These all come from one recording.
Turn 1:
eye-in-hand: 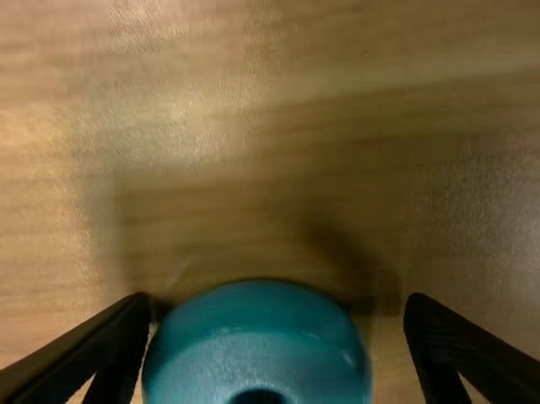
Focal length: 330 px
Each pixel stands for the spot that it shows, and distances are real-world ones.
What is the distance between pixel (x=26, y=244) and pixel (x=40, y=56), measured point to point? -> Somewhere around 48 mm.
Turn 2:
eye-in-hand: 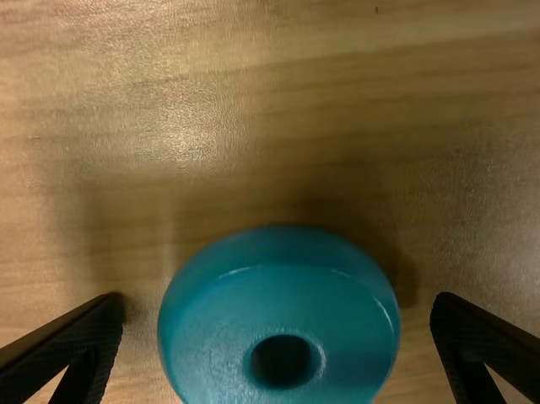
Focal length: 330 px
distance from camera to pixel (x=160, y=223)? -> I'd say 87 mm.
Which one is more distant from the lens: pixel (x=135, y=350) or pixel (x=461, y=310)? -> I'd go with pixel (x=135, y=350).
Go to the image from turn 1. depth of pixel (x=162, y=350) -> About 81 mm.
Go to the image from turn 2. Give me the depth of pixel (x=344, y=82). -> Somewhere near 77 mm.
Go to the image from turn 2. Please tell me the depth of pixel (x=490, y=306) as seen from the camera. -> Approximately 102 mm.
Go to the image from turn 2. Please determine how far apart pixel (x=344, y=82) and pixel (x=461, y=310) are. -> About 58 mm.
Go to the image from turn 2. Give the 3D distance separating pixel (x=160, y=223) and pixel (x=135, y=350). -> About 45 mm.
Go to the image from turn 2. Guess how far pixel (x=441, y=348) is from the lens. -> 78 mm.
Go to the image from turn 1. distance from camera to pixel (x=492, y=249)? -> Estimated at 92 mm.
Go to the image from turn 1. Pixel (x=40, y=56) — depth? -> I'd estimate 71 mm.
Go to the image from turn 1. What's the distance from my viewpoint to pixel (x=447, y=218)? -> Maybe 88 mm.
